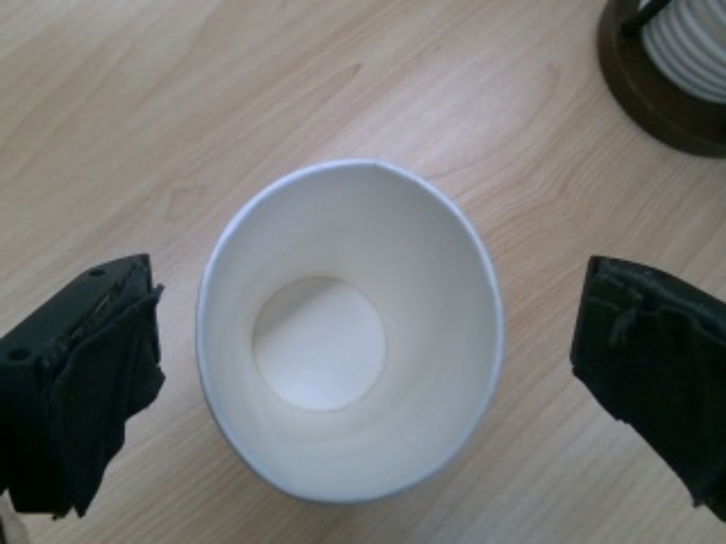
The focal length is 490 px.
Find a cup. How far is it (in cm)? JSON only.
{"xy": [350, 316], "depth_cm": 20.4}
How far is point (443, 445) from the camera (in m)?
0.110
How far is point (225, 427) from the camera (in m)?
0.105
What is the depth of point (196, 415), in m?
0.192
